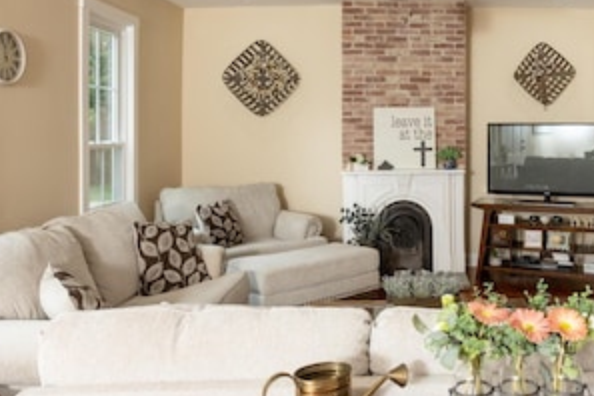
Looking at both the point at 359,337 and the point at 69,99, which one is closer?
the point at 359,337

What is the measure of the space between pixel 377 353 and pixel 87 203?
3.28 meters

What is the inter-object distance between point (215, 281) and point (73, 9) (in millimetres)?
1947

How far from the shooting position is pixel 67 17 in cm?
428

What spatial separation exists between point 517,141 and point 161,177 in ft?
10.3

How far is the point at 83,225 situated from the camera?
147 inches

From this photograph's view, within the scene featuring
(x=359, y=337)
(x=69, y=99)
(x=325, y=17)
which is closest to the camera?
(x=359, y=337)

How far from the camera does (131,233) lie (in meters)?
3.94

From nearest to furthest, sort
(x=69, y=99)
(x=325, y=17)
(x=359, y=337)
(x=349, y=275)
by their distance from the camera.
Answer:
(x=359, y=337)
(x=69, y=99)
(x=349, y=275)
(x=325, y=17)

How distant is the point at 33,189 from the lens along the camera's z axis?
4000mm

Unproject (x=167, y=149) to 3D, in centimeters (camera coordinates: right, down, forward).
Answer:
(-111, -45, 607)

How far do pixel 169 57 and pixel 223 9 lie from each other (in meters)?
0.71

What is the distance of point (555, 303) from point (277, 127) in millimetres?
4831

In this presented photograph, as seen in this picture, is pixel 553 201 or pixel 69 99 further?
pixel 553 201

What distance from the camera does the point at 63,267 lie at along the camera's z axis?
3.23 metres

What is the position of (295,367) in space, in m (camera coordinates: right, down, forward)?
(0.01, 0.42, 1.72)

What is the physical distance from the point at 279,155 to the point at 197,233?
4.55ft

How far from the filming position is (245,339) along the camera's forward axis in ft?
5.77

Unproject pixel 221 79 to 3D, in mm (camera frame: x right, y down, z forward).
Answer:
(-693, -1138, 6321)

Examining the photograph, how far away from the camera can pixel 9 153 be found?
148 inches

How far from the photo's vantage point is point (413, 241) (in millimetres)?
5805

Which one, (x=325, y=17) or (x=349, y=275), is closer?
(x=349, y=275)

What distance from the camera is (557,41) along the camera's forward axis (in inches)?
231
